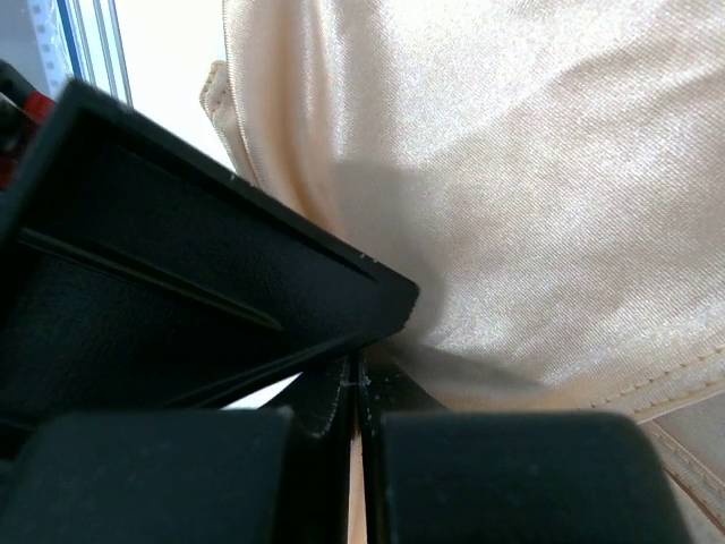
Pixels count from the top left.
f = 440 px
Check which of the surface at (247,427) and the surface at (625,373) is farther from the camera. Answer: surface at (625,373)
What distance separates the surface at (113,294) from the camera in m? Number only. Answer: 0.083
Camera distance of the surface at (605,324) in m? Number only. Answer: 0.100
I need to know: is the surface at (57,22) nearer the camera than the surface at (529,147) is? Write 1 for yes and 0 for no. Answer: 0
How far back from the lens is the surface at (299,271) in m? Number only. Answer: 0.097
